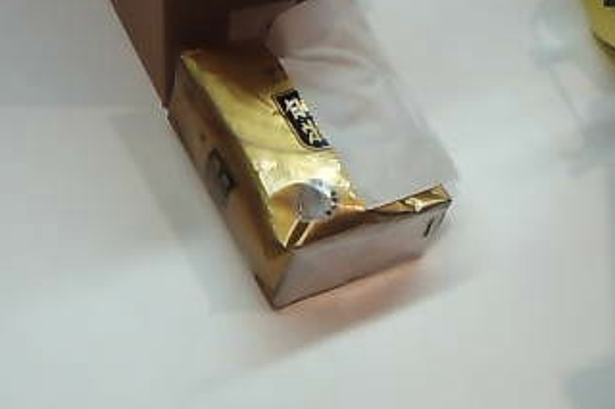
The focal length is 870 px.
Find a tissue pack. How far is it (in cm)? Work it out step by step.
Pixel: (277, 179)
Edges: (248, 45), (371, 271)
Apparent size = √((371 − 248)² + (271 − 45)²) = 257 px
Physical size ≈ 13.8 cm
Distance = focal length × physical size ÷ apparent size = 870 × 13.8 ÷ 257 = 46.7 cm
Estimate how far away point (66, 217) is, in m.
0.462
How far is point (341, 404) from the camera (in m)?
0.449
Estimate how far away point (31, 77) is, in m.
0.500
